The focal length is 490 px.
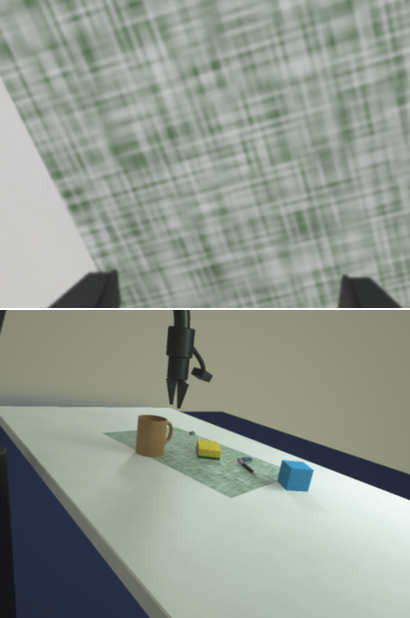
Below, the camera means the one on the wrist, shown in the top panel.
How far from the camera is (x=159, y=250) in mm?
208

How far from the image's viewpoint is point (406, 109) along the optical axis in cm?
17.6

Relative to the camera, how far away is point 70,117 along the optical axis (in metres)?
0.19

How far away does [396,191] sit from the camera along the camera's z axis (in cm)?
18.9
